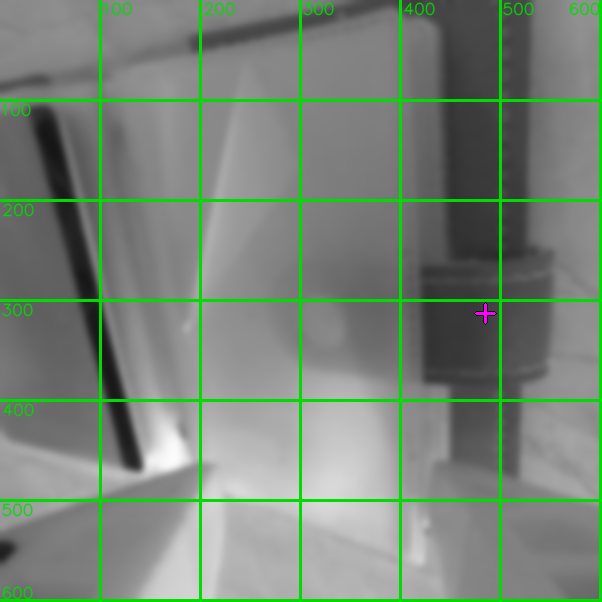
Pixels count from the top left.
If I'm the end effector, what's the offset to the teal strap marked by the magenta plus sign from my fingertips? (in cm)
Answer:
Right by 2.6 cm / up by 3.5 cm / forward by 0.4 cm
